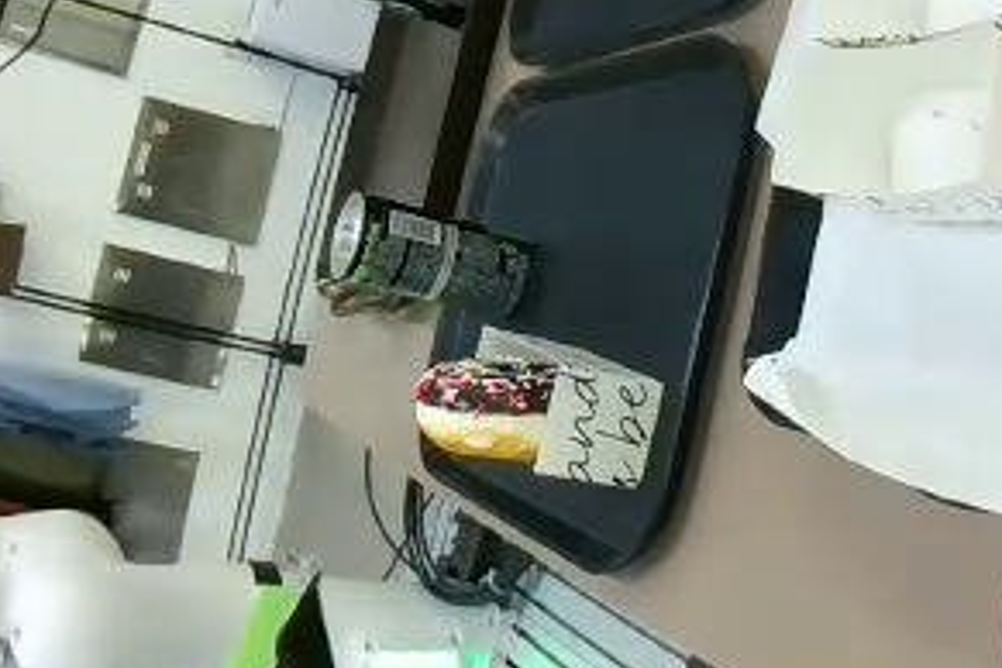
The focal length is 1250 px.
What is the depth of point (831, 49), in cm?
44.4
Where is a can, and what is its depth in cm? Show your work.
Pixel: (390, 249)
Edge pixels: (333, 237), (529, 274)
Apparent size = √((529 − 333)² + (274 − 237)²) = 199 px
True size ≈ 11.9 cm
Depth = focal length × true size / apparent size = 1250 × 11.9 / 199 = 74.7 cm
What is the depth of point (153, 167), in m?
3.845
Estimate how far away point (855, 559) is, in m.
0.438
